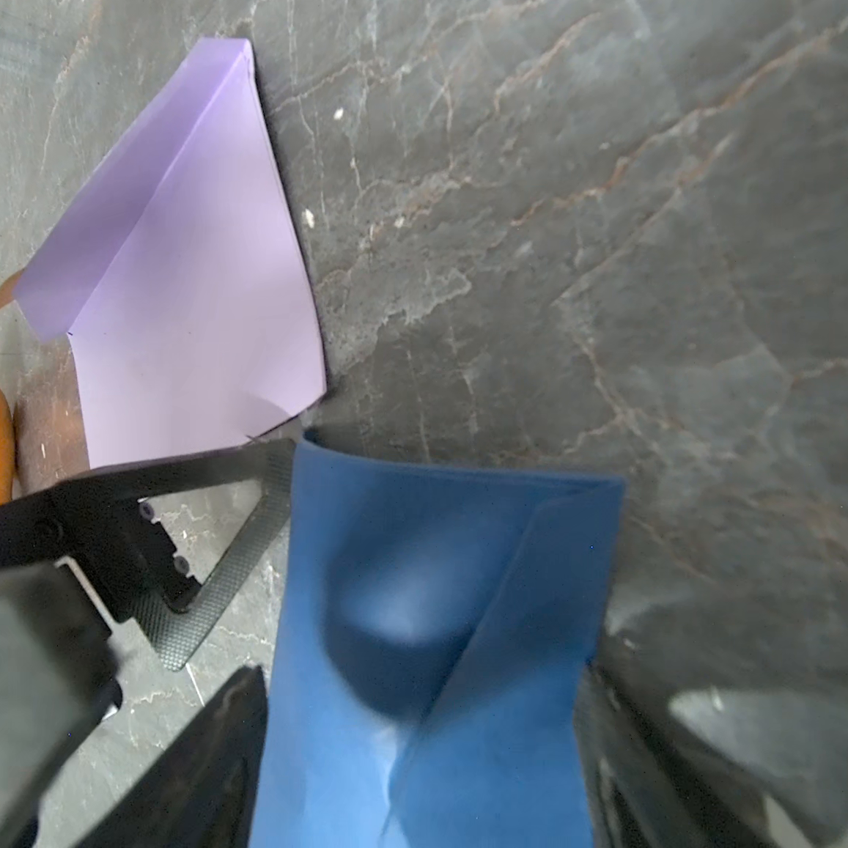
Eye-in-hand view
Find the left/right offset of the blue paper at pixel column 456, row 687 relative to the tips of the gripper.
0.6cm right.
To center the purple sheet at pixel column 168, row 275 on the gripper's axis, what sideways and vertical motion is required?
10.7cm left, 4.4cm up.
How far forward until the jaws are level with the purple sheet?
13.8cm.
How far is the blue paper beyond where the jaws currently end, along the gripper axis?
1.1cm.
